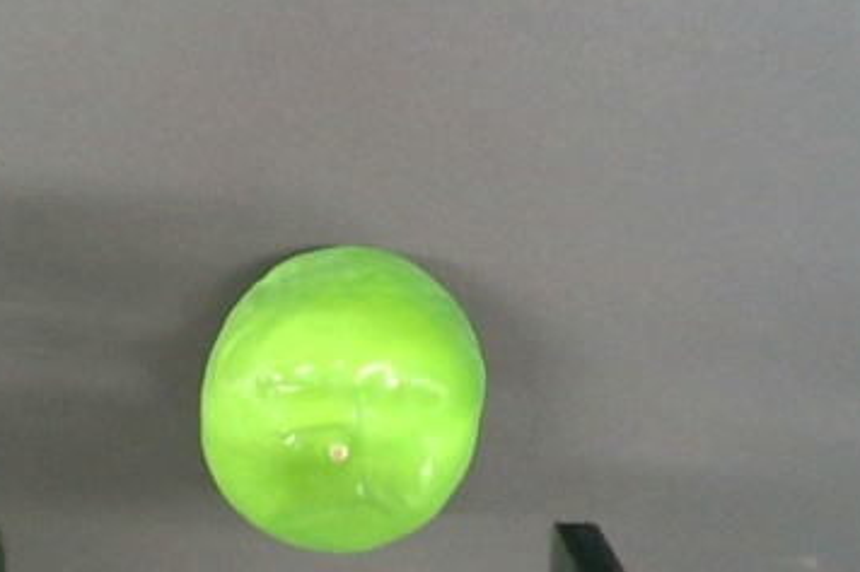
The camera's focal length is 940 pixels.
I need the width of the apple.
The apple is roughly 7.4 centimeters across.
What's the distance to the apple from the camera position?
The distance from the camera to the apple is 22.7 centimeters.
